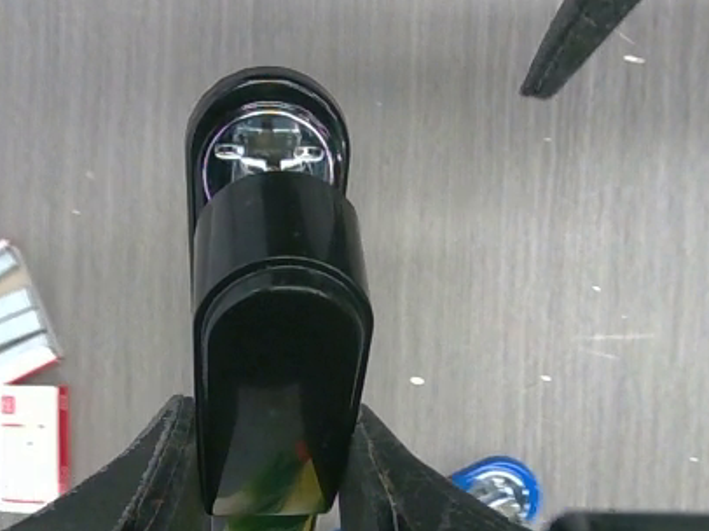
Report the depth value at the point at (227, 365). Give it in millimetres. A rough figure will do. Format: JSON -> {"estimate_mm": 103}
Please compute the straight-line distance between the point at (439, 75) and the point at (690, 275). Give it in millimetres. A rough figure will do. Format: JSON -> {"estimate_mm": 154}
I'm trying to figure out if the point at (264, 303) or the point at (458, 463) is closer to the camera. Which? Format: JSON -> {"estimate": "point at (264, 303)"}
